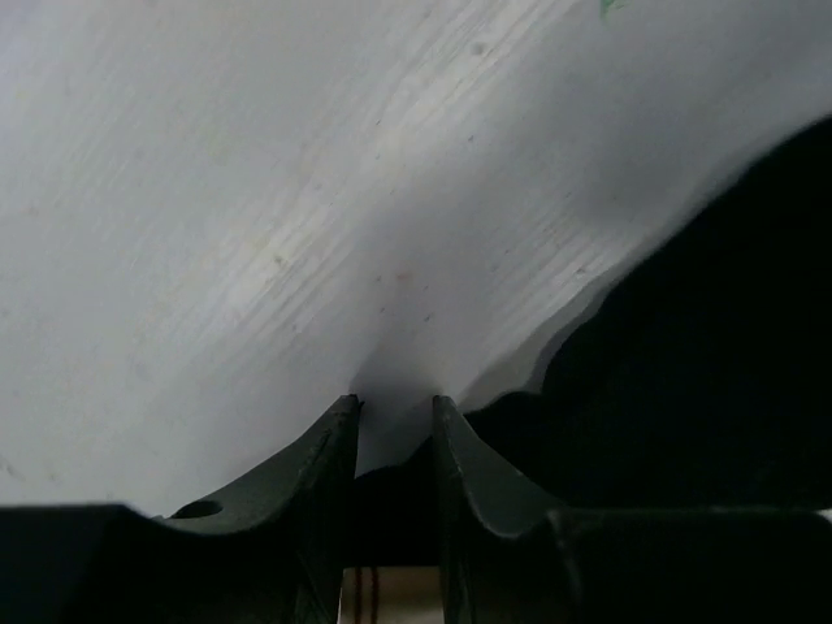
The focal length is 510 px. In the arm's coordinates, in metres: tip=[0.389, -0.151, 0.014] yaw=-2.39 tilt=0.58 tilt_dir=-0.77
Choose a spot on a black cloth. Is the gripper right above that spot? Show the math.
Black cloth: at (685, 397)
Where the gripper would land: (397, 395)
Gap right in the picture ≈ 0.083 m
Gap up in the picture ≈ 0.003 m
Picture right, in the arm's axes = (cos(yaw), sin(yaw)) = (cos(-2.39), sin(-2.39)) = (-0.731, -0.683)
Picture up, in the arm's axes = (-sin(yaw), cos(yaw)) = (0.683, -0.731)
Move = gap right * picture right + gap up * picture up = 0.083 * (-0.731, -0.683) + 0.003 * (0.683, -0.731) = (-0.059, -0.059) m
Goal = tip + move = (0.389, -0.151) + (-0.059, -0.059) = (0.330, -0.210) m
Distance to move = sqrt((-0.059)^2 + (-0.059)^2) = 0.083 m
Lined up (within 0.02 m)? 0.083 >= 0.02, so no
